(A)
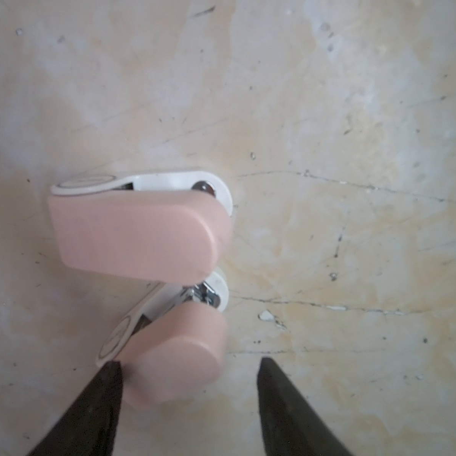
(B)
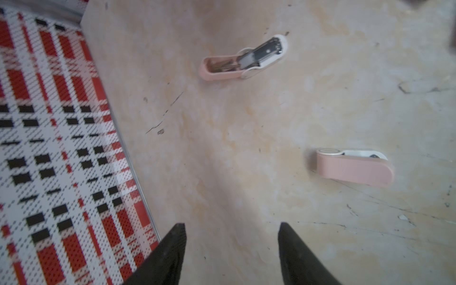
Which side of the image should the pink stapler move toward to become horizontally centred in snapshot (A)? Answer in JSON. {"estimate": "right"}
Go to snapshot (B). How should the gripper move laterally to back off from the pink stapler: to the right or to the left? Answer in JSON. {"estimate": "left"}
